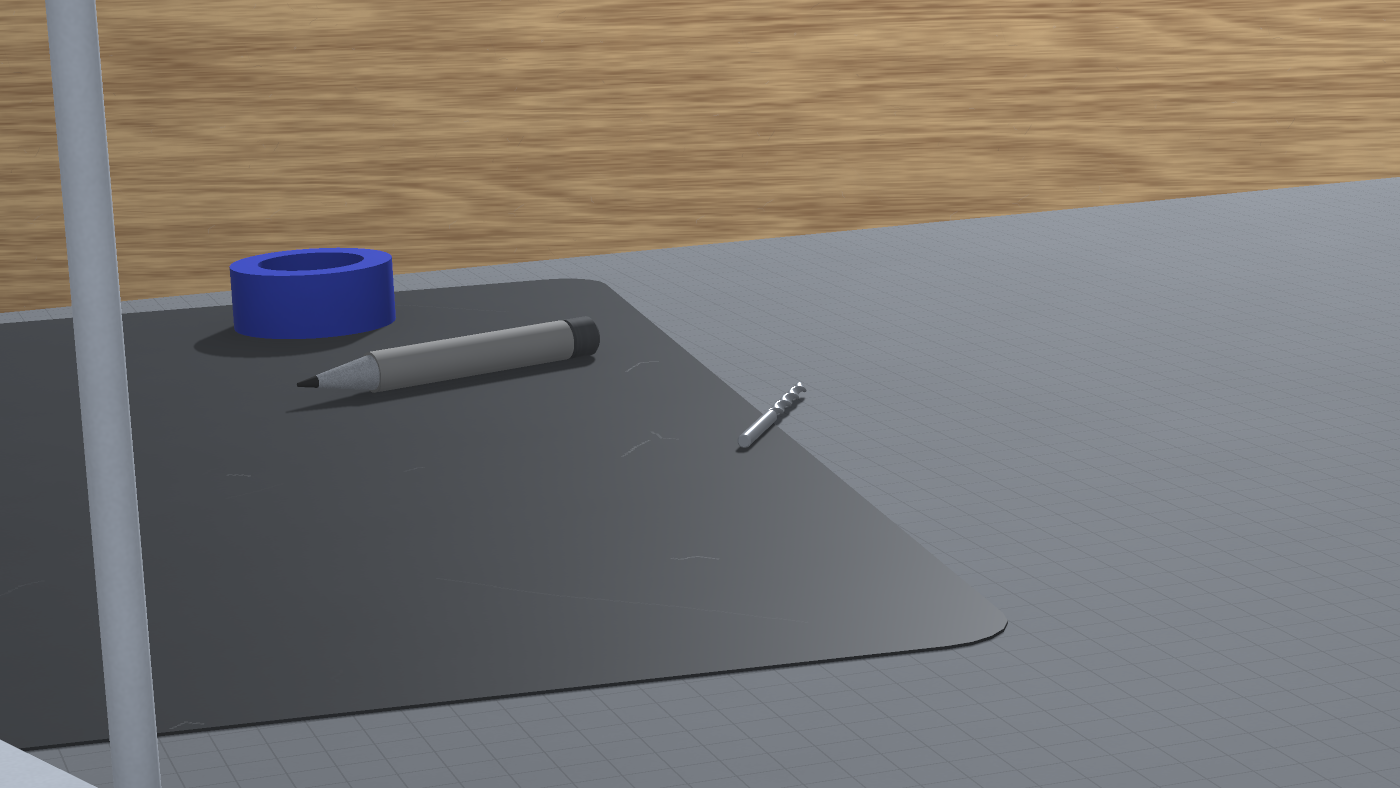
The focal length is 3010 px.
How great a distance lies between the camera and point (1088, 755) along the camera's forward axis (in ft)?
1.65

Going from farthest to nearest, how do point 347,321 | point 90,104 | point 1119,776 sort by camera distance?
point 347,321 > point 1119,776 > point 90,104

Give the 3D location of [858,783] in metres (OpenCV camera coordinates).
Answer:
(0.026, 0.064, 0.495)

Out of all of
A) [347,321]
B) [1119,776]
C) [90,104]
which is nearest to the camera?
[90,104]

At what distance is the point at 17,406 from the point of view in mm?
812

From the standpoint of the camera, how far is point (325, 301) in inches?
34.93

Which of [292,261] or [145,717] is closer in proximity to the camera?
[145,717]

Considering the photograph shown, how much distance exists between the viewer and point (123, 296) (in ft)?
13.74

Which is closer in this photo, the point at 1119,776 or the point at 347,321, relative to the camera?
the point at 1119,776

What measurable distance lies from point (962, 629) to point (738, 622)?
4.4 cm

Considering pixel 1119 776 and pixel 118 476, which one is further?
pixel 1119 776

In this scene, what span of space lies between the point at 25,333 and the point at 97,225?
1.702ft

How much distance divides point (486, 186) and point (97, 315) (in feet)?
12.09

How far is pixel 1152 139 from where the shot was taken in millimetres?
3944

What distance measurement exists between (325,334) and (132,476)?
470 millimetres

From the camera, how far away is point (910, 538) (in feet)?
2.10

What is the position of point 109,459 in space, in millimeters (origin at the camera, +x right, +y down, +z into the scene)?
(-82, 9, 419)

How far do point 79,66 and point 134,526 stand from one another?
0.07 metres

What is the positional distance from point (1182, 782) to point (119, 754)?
172 mm

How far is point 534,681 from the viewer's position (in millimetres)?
554

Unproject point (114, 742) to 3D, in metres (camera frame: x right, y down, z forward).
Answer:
(-0.083, 0.050, 0.428)

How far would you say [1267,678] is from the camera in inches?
21.25

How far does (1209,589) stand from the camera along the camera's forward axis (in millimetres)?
596
